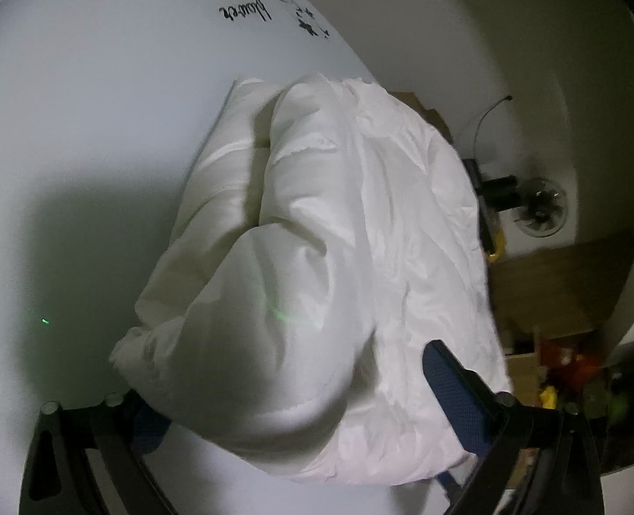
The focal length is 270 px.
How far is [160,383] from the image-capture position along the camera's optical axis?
63 millimetres

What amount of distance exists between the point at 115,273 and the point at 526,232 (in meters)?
2.132

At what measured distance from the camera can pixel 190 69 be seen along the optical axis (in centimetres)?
12.7

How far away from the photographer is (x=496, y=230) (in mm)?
1608

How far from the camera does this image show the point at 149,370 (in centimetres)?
6.4

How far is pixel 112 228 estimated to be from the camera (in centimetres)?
9.2

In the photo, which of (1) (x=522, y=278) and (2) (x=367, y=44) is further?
(1) (x=522, y=278)

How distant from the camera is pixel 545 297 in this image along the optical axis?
5.633 feet

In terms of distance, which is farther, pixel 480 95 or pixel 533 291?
pixel 533 291

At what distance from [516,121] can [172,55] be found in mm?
1902

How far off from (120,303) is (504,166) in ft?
6.872

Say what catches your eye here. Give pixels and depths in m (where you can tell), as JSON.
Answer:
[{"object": "fan", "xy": [538, 213], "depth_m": 1.368}, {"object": "garment", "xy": [317, 266]}]

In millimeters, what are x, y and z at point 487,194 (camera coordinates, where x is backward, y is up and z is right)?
(-1432, 404, 1070)

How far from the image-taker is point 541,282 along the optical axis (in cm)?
181.4

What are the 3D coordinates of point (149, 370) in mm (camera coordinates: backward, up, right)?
(-64, -33, -50)

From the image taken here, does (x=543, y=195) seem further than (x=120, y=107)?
Yes

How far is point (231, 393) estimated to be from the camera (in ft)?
0.206

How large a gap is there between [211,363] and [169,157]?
0.103 meters
